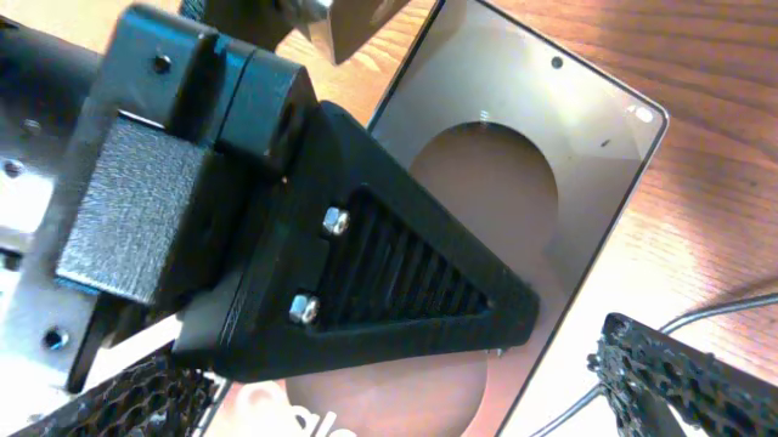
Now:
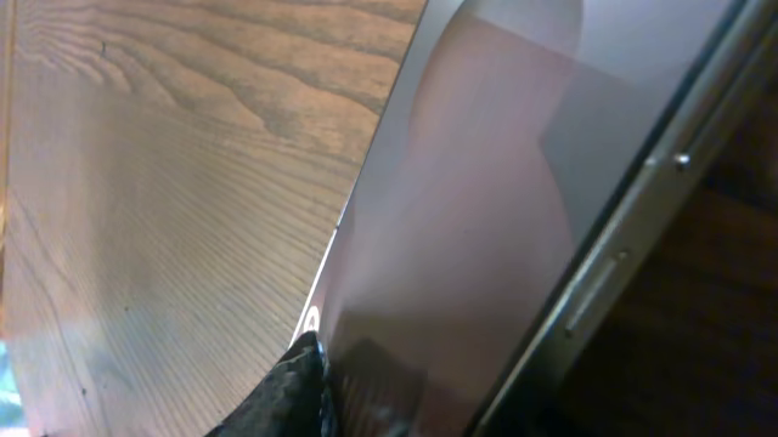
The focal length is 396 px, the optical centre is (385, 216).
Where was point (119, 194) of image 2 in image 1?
hidden
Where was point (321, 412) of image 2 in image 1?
on the gripper
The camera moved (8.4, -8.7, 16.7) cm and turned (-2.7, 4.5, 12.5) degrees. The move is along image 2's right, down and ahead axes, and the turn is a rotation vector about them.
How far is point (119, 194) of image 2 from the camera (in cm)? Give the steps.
In image 1: hidden, so can't triangulate
Estimated depth ≈ 26.6 cm
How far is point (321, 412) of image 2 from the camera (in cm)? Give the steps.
In image 1: it moves with the camera, so can't triangulate
Estimated depth ≈ 7.6 cm
